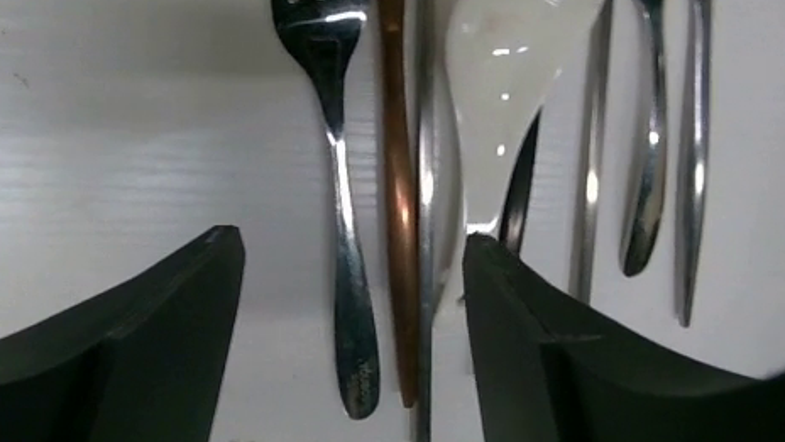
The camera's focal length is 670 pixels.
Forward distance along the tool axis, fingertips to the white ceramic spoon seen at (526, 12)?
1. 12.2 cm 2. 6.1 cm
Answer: 2
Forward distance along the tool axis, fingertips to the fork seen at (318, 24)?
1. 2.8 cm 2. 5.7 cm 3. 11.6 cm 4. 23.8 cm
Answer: 2
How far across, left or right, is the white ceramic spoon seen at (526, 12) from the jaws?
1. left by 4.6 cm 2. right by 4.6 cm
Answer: 2
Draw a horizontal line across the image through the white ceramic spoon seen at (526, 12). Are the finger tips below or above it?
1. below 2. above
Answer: 1
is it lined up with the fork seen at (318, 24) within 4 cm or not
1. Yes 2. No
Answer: 1
